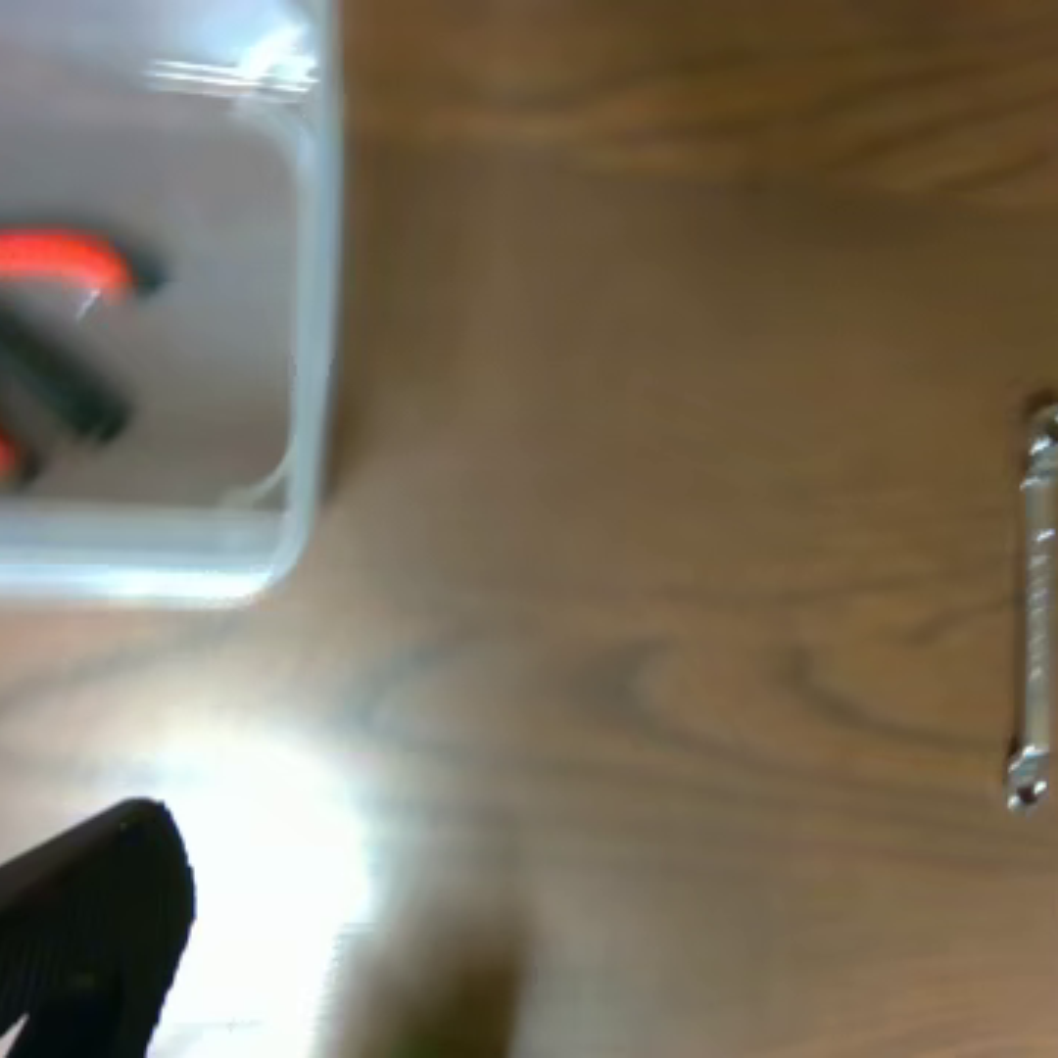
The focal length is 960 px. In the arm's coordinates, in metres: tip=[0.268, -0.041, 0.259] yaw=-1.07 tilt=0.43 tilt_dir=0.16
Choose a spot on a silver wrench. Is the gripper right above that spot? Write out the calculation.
Silver wrench: at (1053, 424)
Spot straight below the gripper: (513, 596)
Gap right in the image ≈ 0.217 m
Gap up in the image ≈ 0.069 m
Image right, in the arm's axes = (cos(yaw), sin(yaw)) = (cos(-1.07), sin(-1.07)) = (0.480, -0.877)
Image up, in the arm's axes = (-sin(yaw), cos(yaw)) = (0.877, 0.480)
Move = gap right * image right + gap up * image up = 0.217 * (0.480, -0.877) + 0.069 * (0.877, 0.480) = (0.165, -0.157) m
New position = tip + move = (0.268, -0.041) + (0.165, -0.157) = (0.433, -0.198) m
Length of the move = sqrt(0.165^2 + (-0.157)^2) = 0.228 m
Lined up (within 0.02 m)? 0.228 >= 0.02, so no
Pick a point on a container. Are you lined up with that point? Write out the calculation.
Container: at (127, 116)
Spot straight below the gripper: (513, 596)
Gap right in the image ≈ -0.137 m
Gap up in the image ≈ 0.172 m
Image right, in the arm's axes = (cos(yaw), sin(yaw)) = (cos(-1.07), sin(-1.07)) = (0.480, -0.877)
Image up, in the arm's axes = (-sin(yaw), cos(yaw)) = (0.877, 0.480)
Move = gap right * image right + gap up * image up = -0.137 * (0.480, -0.877) + 0.172 * (0.877, 0.480) = (0.085, 0.203) m
New position = tip + move = (0.268, -0.041) + (0.085, 0.203) = (0.353, 0.162) m
Length of the move = sqrt(0.085^2 + 0.203^2) = 0.220 m
Lined up (within 0.02 m)? 0.220 >= 0.02, so no
